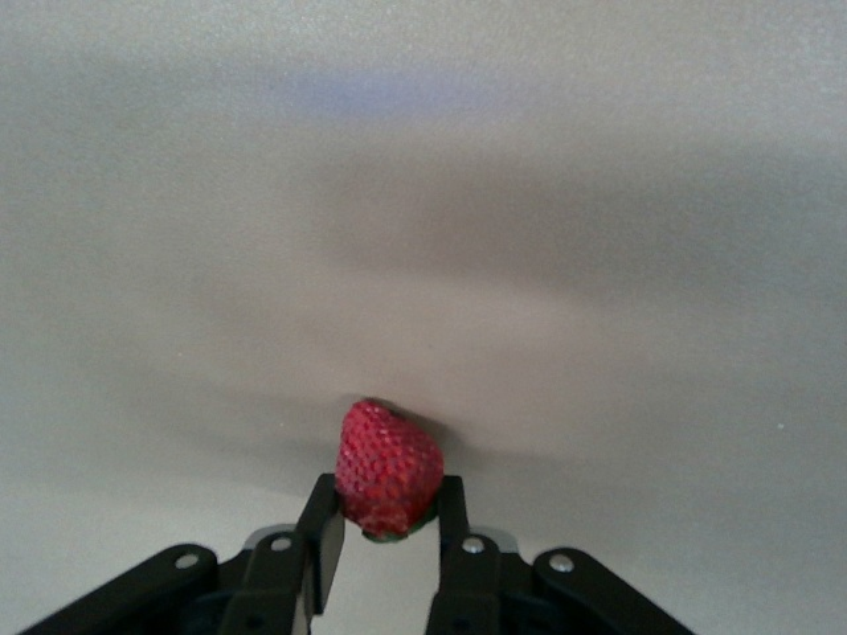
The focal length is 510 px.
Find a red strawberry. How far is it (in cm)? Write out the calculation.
Position in the image: (389, 468)
Endpoints: (363, 533), (403, 420)
Span in the image = sqrt((403 - 363)**2 + (533 - 420)**2) = 120 px
Physical span ~ 3.3 cm
Distance = focal length * physical span / span in the image = 510 * 3.3 / 120 = 14.0 cm
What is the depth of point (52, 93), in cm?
12.8
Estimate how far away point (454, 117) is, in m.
0.121
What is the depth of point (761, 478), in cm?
15.3
